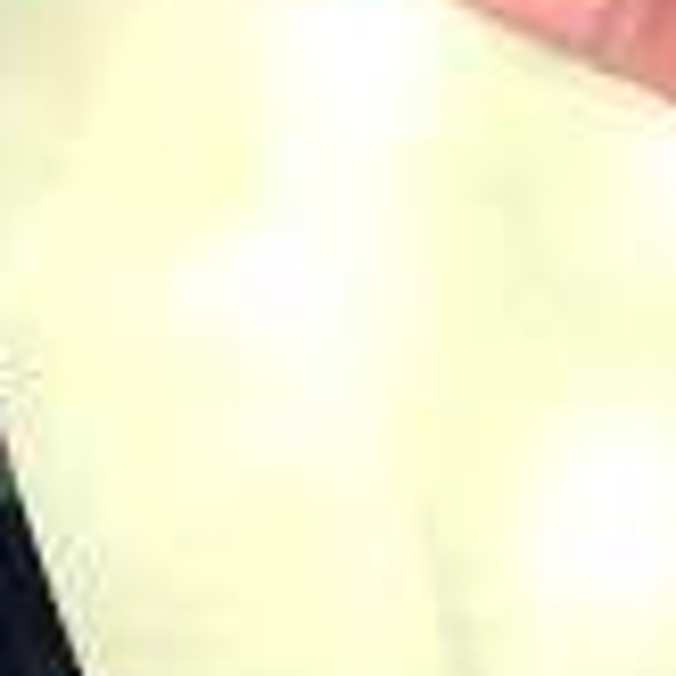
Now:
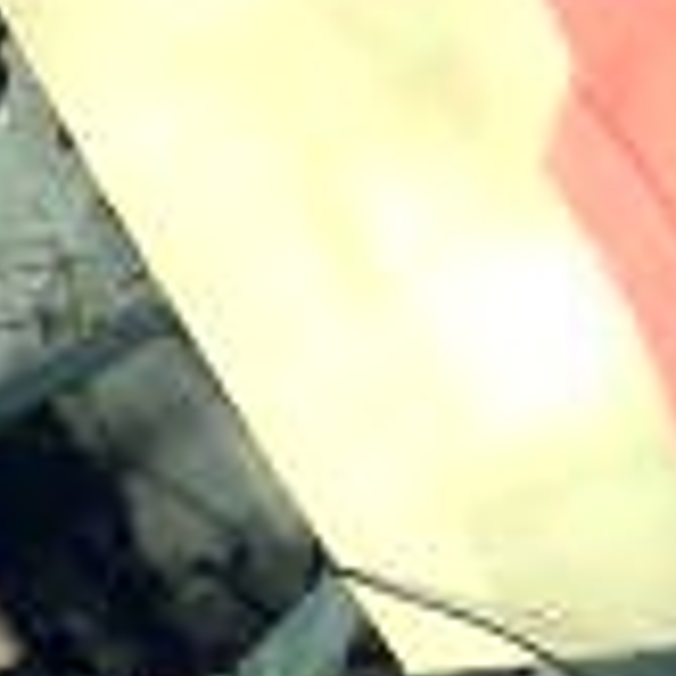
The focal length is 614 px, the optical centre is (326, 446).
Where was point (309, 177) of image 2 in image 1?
[85, 275]
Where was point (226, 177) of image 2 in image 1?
[30, 269]
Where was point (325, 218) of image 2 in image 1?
[97, 335]
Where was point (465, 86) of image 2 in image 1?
[240, 127]
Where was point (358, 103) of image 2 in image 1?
[131, 167]
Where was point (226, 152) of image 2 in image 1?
[30, 237]
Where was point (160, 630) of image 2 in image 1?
out of view
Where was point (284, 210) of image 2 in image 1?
[67, 319]
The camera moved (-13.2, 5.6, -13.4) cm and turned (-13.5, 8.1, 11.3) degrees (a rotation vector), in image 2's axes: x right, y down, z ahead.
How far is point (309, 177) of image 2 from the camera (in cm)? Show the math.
Match in image 1: (85, 275)
Lens distortion: too large to triangulate
Depth by eye ≈ 32.7 cm
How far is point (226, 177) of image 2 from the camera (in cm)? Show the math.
Match in image 1: (30, 269)
Lens distortion: too large to triangulate
Depth by eye ≈ 35.4 cm
